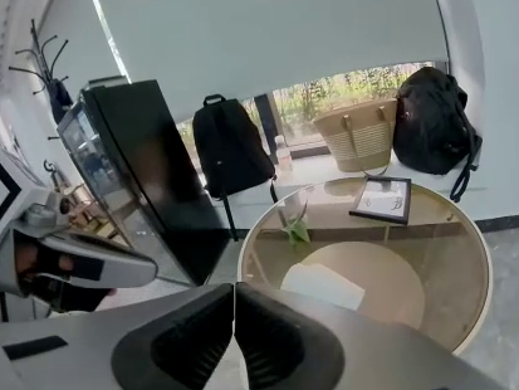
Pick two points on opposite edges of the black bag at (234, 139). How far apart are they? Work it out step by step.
Physical span ≈ 35.3 cm
Endpoints: (197, 152), (258, 132)
Span in the image = √((258 − 197)² + (152 − 132)²) = 64 px
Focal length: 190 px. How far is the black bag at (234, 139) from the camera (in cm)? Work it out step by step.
Depth = focal length × physical span ÷ span in the image = 190 × 35.3 ÷ 64 = 104.8 cm
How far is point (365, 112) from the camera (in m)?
0.674
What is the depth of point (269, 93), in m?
0.999
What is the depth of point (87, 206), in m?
2.381
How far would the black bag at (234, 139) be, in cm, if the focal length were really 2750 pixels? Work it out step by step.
Depth = focal length × physical span ÷ span in the image = 2750 × 35.3 ÷ 64 = 1516.8 cm
